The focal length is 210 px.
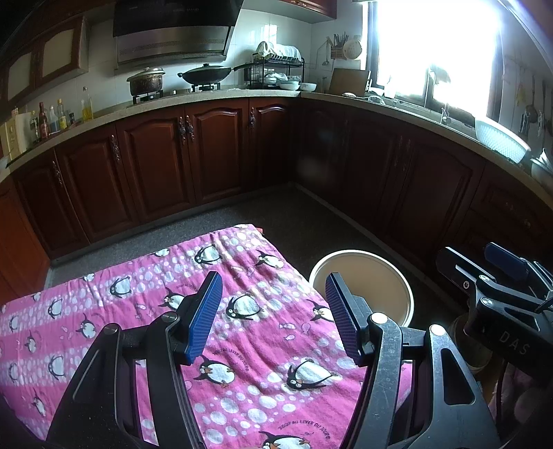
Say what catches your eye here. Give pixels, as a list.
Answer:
- window (439,45)

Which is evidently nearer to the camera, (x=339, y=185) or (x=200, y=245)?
(x=200, y=245)

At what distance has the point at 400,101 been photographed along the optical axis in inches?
45.89

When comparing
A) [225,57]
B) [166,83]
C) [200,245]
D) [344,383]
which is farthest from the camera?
[225,57]

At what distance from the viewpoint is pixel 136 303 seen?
0.298 m

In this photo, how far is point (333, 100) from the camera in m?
1.079

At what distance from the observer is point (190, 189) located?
1264 millimetres

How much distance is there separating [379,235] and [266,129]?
3.249 ft

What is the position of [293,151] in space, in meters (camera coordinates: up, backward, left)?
(0.566, -1.545, -0.154)

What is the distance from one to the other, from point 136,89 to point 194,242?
1163 millimetres

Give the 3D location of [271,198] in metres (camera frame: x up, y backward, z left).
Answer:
(0.209, -1.597, 0.016)

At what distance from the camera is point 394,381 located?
0.043 metres

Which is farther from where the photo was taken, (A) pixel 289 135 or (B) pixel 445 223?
(A) pixel 289 135

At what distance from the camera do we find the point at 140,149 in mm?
943

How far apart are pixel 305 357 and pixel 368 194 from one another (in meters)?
1.097

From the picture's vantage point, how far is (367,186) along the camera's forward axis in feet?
3.716

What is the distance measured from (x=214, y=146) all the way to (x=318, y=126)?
0.679m

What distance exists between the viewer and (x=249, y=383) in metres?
0.217
